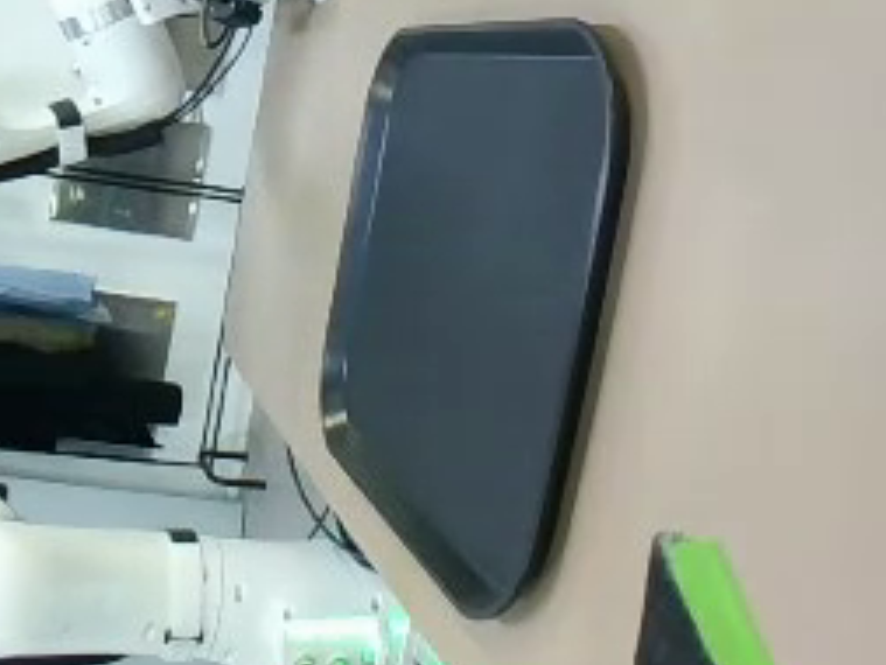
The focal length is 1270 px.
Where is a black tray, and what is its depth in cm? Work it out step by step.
Location: (492, 166)
Endpoints: (423, 560), (516, 26)
Size in pixels = √((516 − 423)² + (560 − 26)²) = 542 px
True size ≈ 26.1 cm
Depth = focal length × true size / size in pixels = 1270 × 26.1 / 542 = 61.2 cm
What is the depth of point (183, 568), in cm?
102.3
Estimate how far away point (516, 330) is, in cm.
56.0
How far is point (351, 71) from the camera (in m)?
0.903
